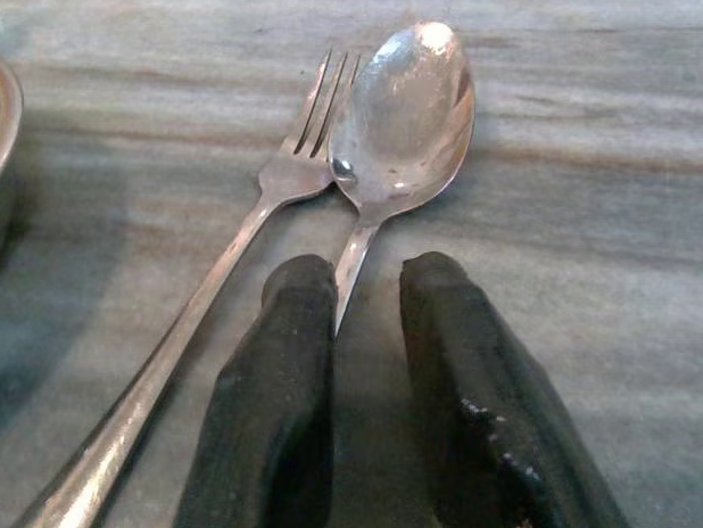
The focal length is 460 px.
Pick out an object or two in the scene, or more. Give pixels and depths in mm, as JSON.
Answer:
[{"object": "spoon", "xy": [404, 108], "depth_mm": 131}]

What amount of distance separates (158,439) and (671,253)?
0.118 metres

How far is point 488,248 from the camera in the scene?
11.1 cm

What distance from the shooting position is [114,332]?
0.104 metres

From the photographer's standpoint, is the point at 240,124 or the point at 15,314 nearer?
the point at 15,314

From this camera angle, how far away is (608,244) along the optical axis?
10.8 centimetres

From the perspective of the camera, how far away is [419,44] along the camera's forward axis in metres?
0.137

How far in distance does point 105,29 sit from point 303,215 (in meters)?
0.132

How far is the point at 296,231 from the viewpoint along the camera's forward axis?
12.2 centimetres

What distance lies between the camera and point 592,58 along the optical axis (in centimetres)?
15.4

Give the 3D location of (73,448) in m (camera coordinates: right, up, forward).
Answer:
(-0.053, -0.035, 0.088)

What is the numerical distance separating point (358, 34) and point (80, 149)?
105 millimetres

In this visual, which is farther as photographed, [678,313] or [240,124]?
[240,124]

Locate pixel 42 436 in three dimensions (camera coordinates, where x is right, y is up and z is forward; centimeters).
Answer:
(-6.1, -3.4, 9.1)

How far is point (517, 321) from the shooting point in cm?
9.9

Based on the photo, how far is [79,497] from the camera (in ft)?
0.263

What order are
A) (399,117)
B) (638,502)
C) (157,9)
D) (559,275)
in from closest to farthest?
(638,502), (559,275), (399,117), (157,9)

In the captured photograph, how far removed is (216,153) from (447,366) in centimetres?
9.9
